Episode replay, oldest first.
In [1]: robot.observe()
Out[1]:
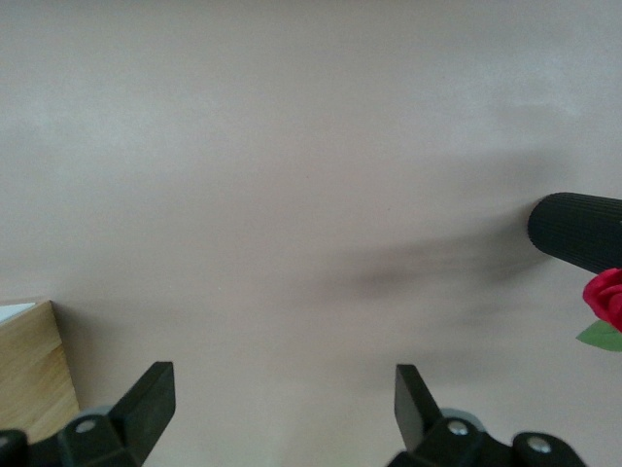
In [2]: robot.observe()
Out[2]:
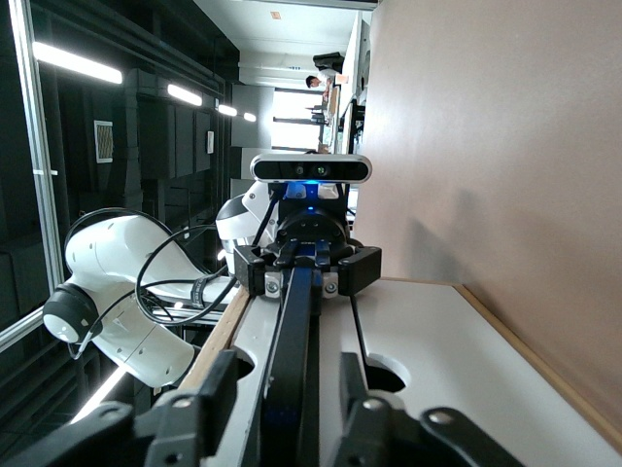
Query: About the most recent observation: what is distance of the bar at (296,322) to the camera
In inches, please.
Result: About 7.1 in.
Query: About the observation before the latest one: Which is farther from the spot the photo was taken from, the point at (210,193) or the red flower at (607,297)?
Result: The point at (210,193).
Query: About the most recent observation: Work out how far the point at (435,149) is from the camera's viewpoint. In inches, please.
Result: About 19.1 in.
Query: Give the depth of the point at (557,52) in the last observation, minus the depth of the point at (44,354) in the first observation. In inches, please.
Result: -13.0 in.
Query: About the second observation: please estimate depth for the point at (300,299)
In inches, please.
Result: About 8.1 in.
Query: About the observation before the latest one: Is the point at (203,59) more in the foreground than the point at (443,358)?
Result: Yes.
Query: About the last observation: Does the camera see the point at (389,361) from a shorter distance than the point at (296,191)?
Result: Yes.
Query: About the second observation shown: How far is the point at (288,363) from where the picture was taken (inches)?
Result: About 5.8 in.
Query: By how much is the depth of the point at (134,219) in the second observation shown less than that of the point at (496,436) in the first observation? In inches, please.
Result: 3.6 in.
